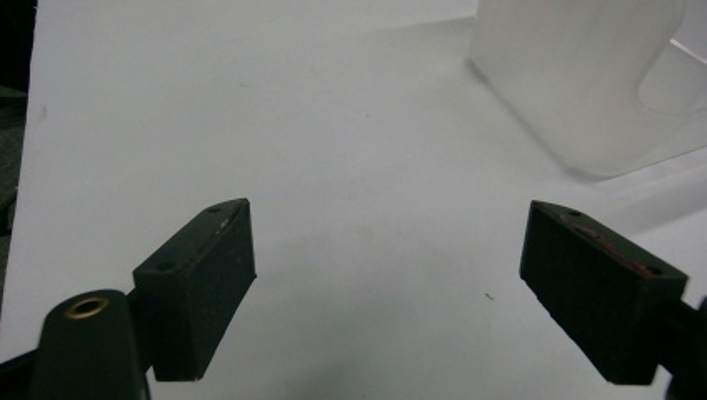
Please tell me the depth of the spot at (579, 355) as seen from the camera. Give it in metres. 0.142 metres
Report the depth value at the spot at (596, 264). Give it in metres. 0.075 metres
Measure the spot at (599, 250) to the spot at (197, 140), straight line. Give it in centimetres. 19.1 centimetres
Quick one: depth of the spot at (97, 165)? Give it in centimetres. 18.6 centimetres
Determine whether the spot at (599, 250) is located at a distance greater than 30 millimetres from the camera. yes
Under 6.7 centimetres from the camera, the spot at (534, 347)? no
